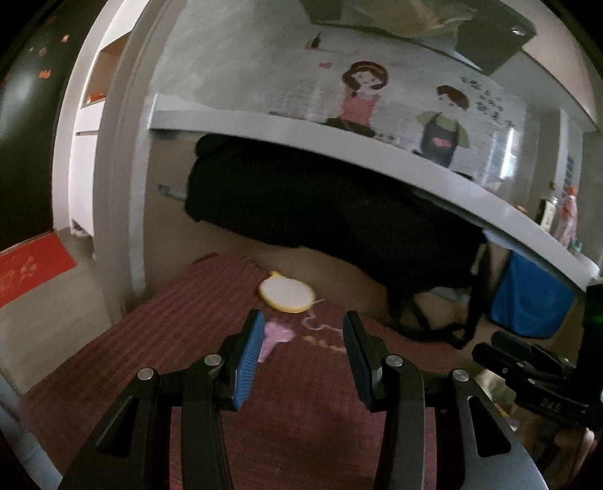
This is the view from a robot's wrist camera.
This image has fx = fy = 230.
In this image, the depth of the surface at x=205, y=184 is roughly 44.0 centimeters.
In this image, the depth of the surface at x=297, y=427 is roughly 21.6 centimeters.
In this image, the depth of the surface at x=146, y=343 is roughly 25.3 centimeters.
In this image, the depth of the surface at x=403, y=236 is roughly 38.3 centimeters.
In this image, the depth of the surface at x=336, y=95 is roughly 83.5 centimeters.
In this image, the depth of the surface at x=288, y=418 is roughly 22.5 centimeters.
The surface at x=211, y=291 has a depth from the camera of 40.2 centimeters.
